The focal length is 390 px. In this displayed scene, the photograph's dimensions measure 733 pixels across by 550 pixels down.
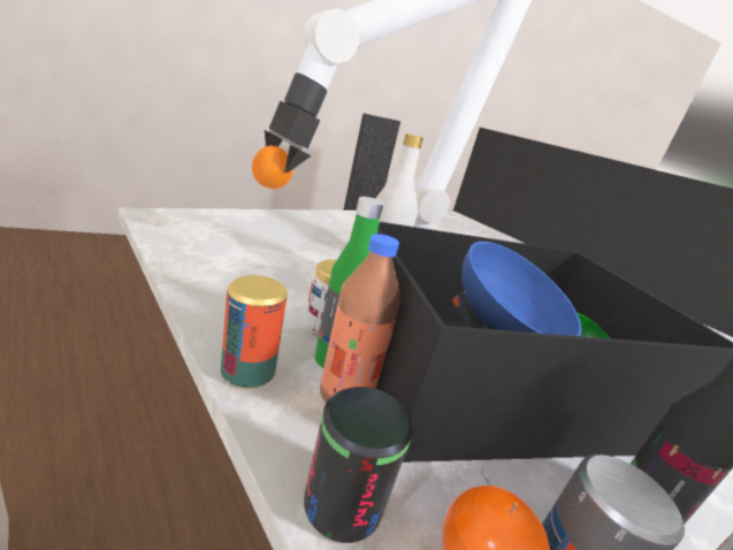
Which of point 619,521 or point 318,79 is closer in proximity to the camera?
point 619,521

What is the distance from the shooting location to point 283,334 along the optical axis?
57.5 cm

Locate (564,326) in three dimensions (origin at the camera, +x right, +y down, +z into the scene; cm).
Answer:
(25.0, 6.5, 49.1)

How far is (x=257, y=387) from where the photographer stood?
461 millimetres

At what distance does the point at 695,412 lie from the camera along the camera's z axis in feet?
1.143

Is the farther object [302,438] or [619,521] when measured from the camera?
[302,438]

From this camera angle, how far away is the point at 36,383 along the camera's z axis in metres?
1.477

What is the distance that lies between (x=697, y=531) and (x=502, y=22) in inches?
30.33

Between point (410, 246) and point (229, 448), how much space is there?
1.269 feet

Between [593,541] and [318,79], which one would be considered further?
[318,79]

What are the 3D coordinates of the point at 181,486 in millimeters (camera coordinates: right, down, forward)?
(-594, 678, 1247)

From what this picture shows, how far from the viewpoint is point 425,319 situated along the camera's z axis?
0.378 m

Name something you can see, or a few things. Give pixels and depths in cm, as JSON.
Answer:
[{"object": "bottle", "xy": [363, 321], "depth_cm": 41.1}, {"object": "can", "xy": [252, 330], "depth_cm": 42.3}, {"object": "bowl", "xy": [514, 292], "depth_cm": 54.5}]

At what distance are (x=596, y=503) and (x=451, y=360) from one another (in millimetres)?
148

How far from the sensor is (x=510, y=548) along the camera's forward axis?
0.280 metres

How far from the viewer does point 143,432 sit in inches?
54.79

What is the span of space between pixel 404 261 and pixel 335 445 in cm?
39.5

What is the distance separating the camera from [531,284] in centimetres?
54.4
